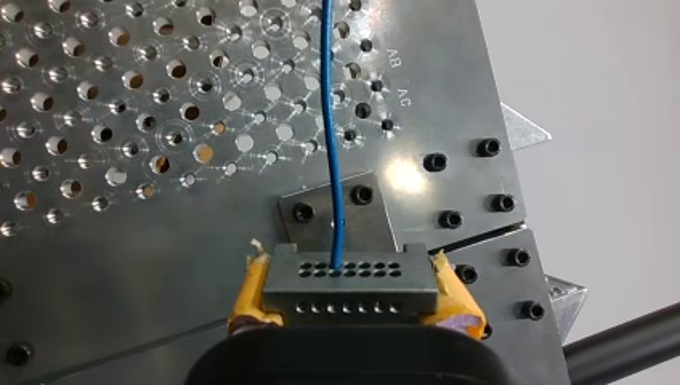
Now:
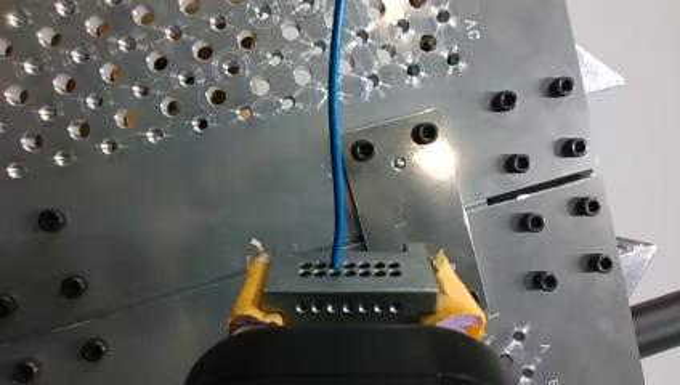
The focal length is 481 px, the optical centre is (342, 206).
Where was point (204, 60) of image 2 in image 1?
[148, 131]
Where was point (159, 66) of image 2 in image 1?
[104, 137]
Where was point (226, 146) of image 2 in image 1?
[171, 212]
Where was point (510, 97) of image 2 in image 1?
[440, 159]
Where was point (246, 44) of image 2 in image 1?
[189, 114]
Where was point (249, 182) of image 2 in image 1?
[194, 245]
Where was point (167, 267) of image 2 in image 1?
[113, 330]
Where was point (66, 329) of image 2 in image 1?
out of view
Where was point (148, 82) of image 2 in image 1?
[93, 154]
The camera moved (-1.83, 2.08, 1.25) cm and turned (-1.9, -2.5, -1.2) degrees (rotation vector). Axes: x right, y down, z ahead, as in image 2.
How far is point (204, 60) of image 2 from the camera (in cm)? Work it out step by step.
In image 1: (148, 131)
Lens distortion: small
With the camera's turn undone = (148, 131) rotated by (1.9, 2.5, 1.2) degrees = (173, 112)
Shift in y = 112 − 60 = 52 px
Pixels from centre = 112 − 206 = -94 px
Depth = (focal length × move down − pixels from centre × move ahead) ÷ shift = (481 × 2.08 − (-94) × 1.25) ÷ 52 = (1000.48 − (-117.5)) ÷ 52 = 1117.98 ÷ 52 = 21.5 cm
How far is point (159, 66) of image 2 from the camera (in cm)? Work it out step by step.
In image 1: (104, 137)
Lens distortion: small
With the camera's turn undone = (104, 137) rotated by (1.9, 2.5, 1.2) degrees = (130, 118)
Shift in y = 118 − 66 = 52 px
Pixels from centre = 118 − 206 = -88 px
Depth = (focal length × move down − pixels from centre × move ahead) ÷ shift = (481 × 2.08 − (-88) × 1.25) ÷ 52 = (1000.48 − (-110)) ÷ 52 = 1110.48 ÷ 52 = 21.4 cm
